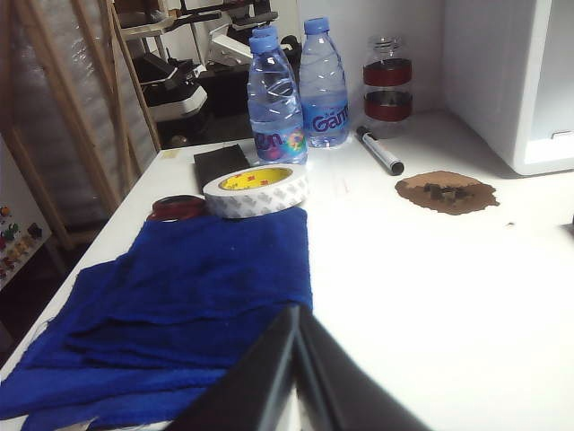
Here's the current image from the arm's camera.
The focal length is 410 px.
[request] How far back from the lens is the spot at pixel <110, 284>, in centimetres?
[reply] 36.6 centimetres, roughly.
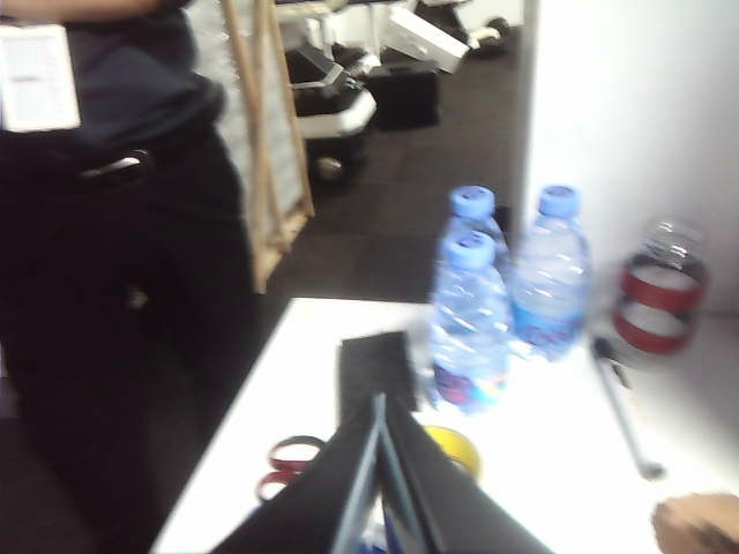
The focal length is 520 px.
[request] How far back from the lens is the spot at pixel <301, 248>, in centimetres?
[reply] 229.8 centimetres, roughly.
